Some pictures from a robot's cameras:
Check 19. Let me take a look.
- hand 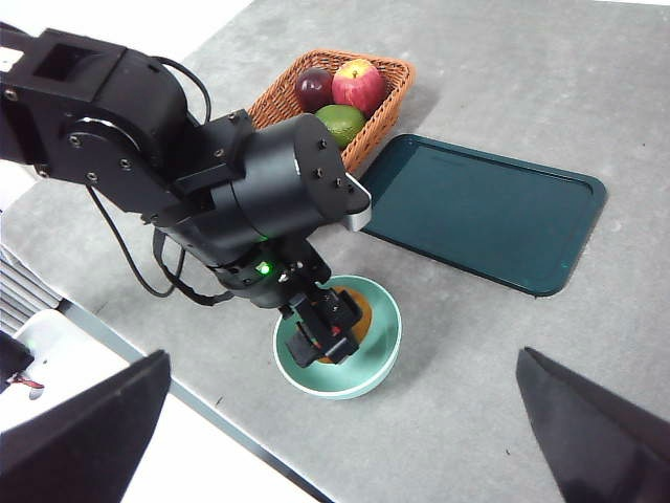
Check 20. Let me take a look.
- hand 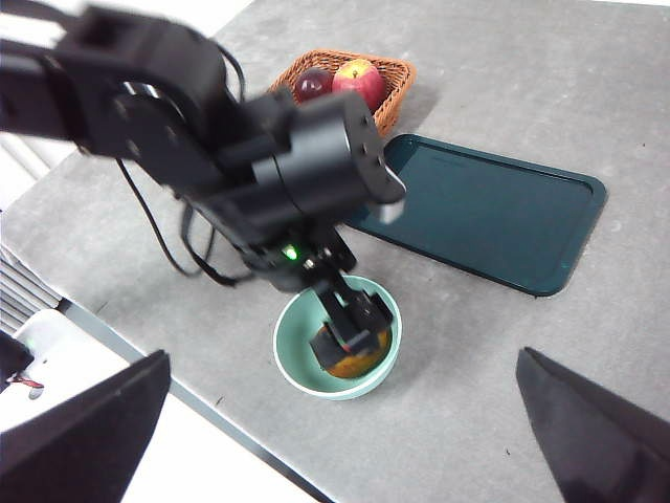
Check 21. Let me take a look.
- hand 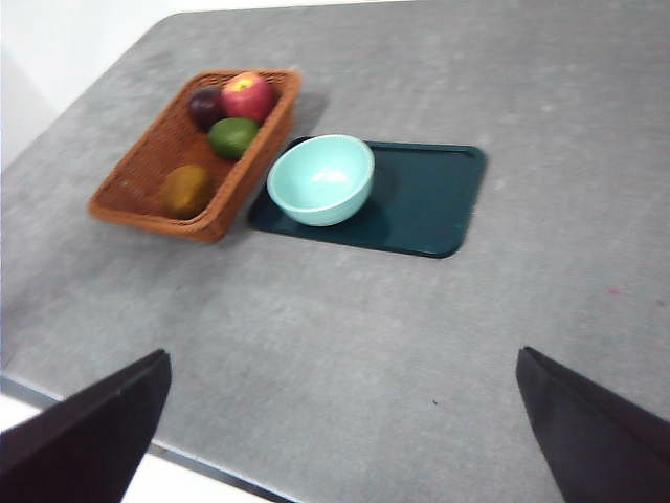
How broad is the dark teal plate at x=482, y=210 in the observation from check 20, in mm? Around 224 mm, I'd say.
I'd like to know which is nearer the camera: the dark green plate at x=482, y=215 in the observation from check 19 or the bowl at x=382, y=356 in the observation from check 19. Going with the bowl.
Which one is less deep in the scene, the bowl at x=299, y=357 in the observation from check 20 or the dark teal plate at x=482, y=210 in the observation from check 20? I'd say the bowl.
